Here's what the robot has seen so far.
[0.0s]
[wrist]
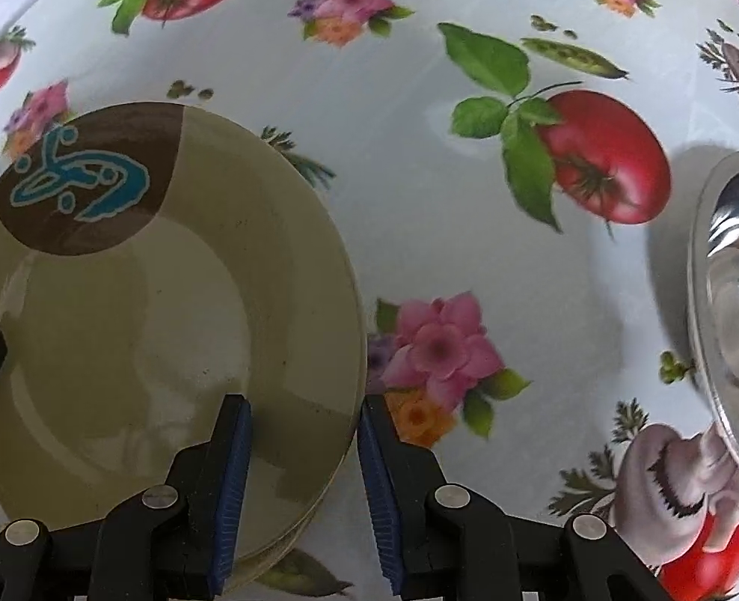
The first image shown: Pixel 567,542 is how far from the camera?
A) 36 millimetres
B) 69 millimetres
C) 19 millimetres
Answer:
B
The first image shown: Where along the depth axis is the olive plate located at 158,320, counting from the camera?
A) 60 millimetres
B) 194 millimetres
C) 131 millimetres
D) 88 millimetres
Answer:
C
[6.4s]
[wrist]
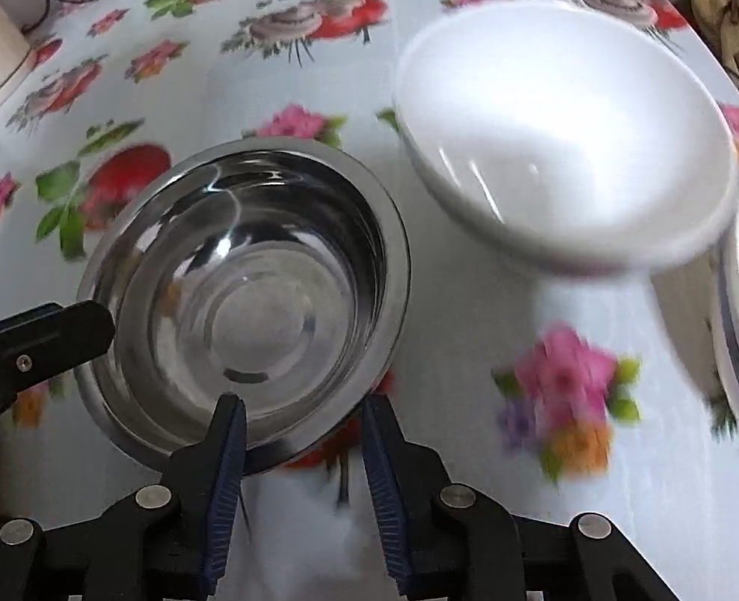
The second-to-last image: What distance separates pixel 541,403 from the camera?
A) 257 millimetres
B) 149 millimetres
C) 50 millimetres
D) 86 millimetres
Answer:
B
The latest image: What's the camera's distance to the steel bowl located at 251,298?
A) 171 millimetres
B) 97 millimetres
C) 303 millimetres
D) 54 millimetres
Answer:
A
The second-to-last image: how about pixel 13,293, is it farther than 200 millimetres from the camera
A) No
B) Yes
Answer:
A
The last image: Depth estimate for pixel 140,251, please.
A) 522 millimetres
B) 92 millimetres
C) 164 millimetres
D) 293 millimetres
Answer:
C
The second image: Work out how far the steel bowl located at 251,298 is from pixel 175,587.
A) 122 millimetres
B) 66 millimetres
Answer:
A
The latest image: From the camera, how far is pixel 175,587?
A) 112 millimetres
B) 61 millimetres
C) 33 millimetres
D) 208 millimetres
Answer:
B
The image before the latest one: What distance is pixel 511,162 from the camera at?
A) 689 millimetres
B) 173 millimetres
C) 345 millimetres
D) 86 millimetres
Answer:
B
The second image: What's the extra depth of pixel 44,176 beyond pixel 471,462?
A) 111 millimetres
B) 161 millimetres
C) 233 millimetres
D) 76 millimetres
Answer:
A
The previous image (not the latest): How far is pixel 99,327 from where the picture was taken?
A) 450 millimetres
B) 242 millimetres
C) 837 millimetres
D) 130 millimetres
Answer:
D
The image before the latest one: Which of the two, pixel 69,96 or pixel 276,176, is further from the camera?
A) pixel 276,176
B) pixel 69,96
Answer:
B
